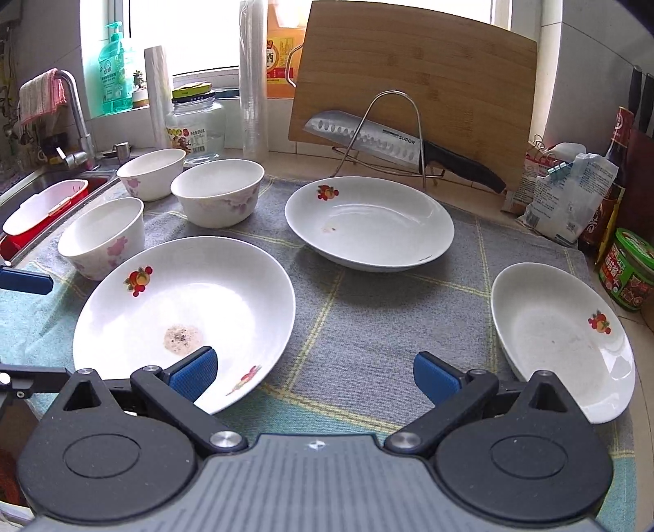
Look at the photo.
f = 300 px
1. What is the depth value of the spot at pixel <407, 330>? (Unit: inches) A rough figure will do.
9
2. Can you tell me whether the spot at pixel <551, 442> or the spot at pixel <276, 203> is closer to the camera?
spot at pixel <551, 442>
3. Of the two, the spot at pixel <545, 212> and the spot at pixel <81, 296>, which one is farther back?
spot at pixel <545, 212>
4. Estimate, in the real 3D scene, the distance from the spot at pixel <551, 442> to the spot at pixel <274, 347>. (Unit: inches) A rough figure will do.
7
